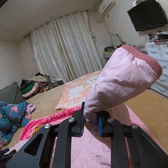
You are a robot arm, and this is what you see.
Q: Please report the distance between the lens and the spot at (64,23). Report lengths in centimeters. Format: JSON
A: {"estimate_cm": 206}
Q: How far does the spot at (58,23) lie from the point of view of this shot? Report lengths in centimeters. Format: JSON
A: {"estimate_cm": 203}
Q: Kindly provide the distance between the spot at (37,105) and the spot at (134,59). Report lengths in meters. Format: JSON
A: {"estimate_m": 1.30}
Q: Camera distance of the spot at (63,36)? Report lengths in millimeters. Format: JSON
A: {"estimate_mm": 2215}
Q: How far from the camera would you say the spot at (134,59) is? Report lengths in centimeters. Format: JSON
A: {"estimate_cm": 7}
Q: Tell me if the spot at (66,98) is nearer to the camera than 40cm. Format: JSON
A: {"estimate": false}
